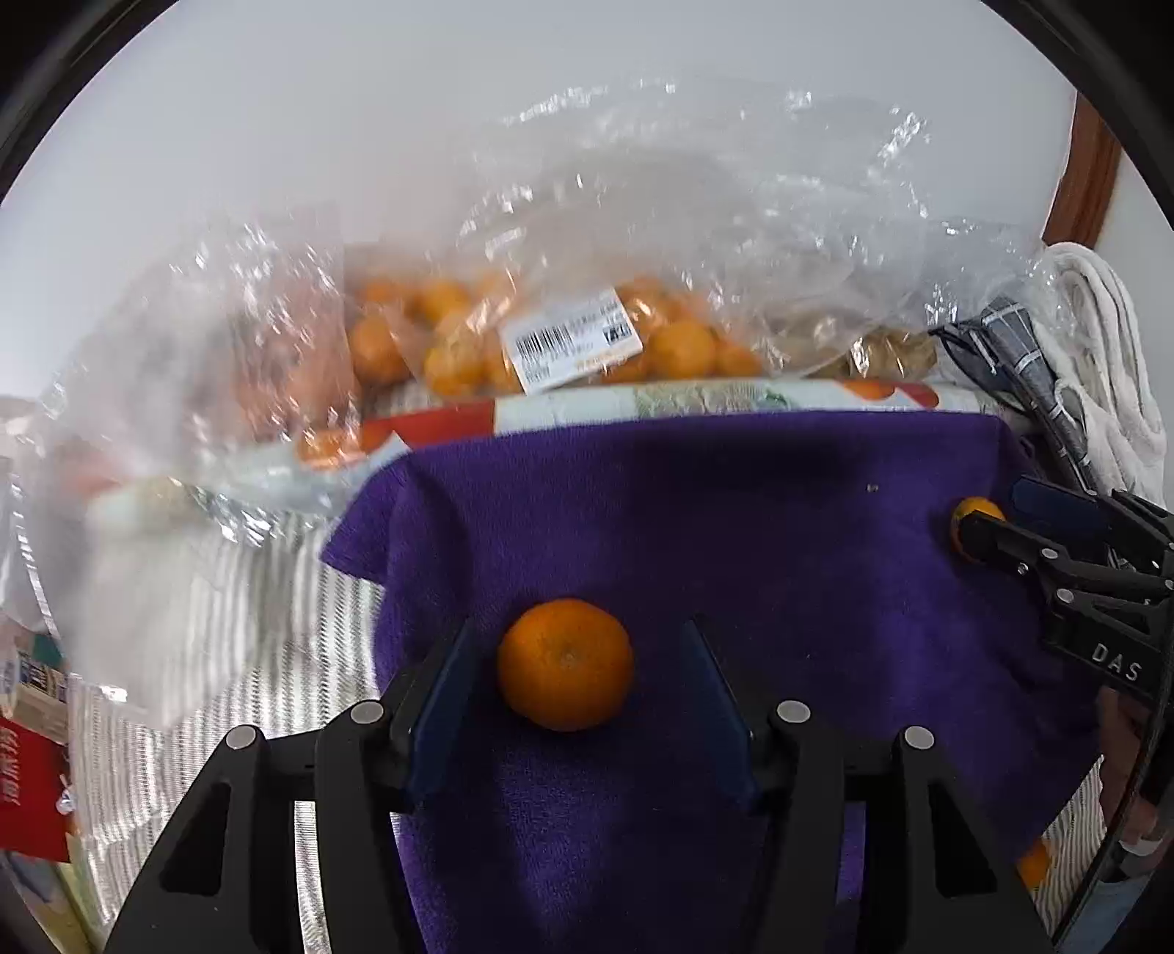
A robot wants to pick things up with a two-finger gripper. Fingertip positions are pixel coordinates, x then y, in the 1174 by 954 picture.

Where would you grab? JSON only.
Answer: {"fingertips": [[566, 768], [573, 585]]}

